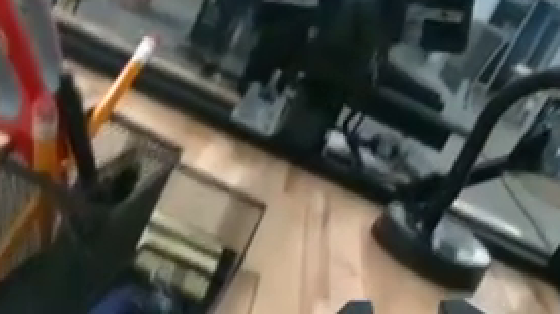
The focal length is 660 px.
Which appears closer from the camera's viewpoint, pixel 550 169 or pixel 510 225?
pixel 550 169

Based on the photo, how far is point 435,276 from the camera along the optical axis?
0.479 metres

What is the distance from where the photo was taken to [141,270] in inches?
12.82

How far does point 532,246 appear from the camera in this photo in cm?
63.6

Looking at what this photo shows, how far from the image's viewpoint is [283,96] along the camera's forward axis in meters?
0.632

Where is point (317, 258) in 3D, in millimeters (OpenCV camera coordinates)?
(25, 66, 420)

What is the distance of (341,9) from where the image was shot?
0.558 m

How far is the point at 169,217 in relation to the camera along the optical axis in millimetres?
376

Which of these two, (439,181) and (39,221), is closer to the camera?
(39,221)

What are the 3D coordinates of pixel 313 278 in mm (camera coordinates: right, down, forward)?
(21, 75, 399)

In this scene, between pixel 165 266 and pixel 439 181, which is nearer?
pixel 165 266

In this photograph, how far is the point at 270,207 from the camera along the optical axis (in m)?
0.456

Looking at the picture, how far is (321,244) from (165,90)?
0.211 meters

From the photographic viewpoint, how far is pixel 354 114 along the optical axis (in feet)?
2.282

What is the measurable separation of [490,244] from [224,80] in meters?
0.294

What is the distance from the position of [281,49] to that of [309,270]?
26.6 cm

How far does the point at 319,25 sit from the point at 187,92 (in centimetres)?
12.6
